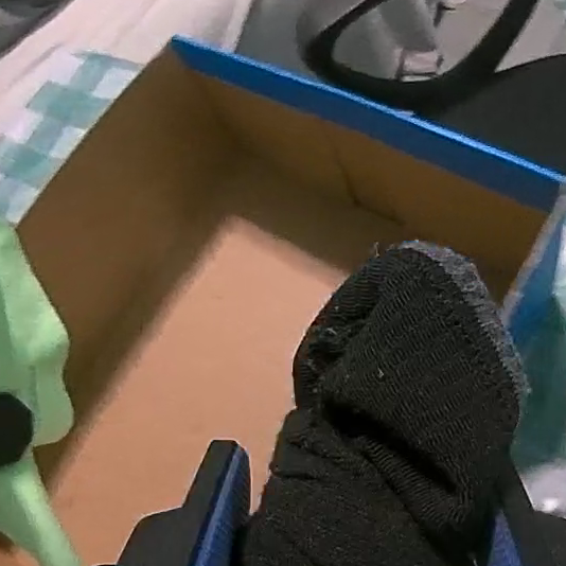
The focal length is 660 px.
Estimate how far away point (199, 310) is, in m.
0.378
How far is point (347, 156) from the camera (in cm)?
32.8
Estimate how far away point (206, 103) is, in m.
0.367
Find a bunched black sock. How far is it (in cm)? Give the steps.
Pixel: (386, 441)
Endpoints: (280, 432), (500, 499)
Size in pixels = √((500 - 280)² + (499 - 432)²) = 230 px
Real size ≈ 3.8 cm
Depth = focal length · real size / size in pixels = 660 · 3.8 / 230 = 10.9 cm
